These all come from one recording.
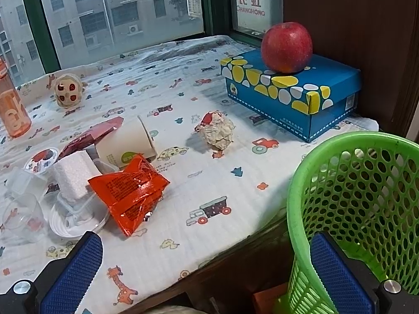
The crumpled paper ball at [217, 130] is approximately 2.3 inches in width.
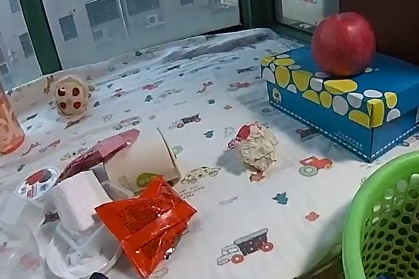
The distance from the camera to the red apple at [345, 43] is 13.7 inches.
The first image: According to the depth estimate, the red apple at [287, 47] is 13.7 inches from the camera.
